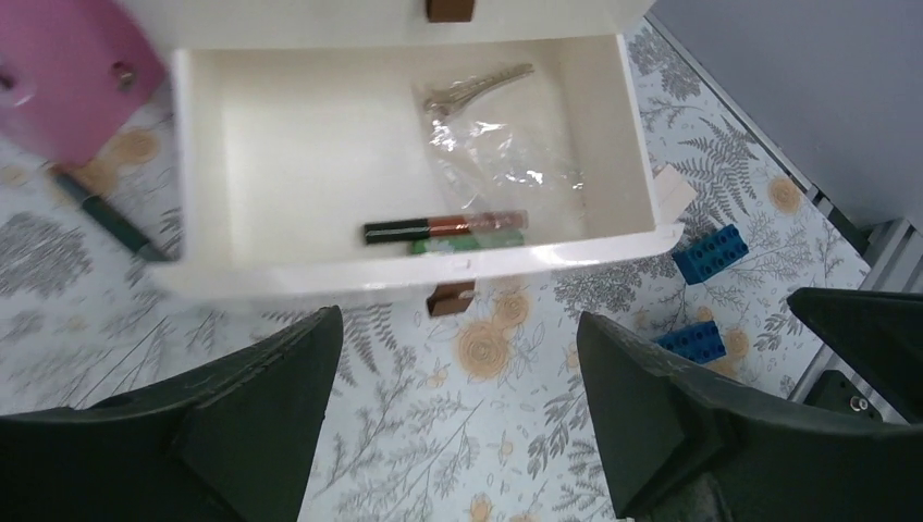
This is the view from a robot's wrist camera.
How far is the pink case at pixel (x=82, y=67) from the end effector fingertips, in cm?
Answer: The gap from the gripper tips to the pink case at pixel (x=82, y=67) is around 31.1 cm.
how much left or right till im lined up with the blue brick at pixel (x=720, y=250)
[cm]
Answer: Centering the tool tip on the blue brick at pixel (x=720, y=250) calls for a sideways translation of 23.6 cm to the right.
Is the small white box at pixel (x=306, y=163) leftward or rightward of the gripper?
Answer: The side of the gripper that the small white box at pixel (x=306, y=163) is on is the left.
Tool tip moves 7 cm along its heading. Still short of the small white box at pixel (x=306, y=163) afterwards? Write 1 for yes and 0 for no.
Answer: 1
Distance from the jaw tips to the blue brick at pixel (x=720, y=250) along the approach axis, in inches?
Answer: Looking down the gripper's axis, the fingertips are behind the blue brick at pixel (x=720, y=250) by 8.0 in.
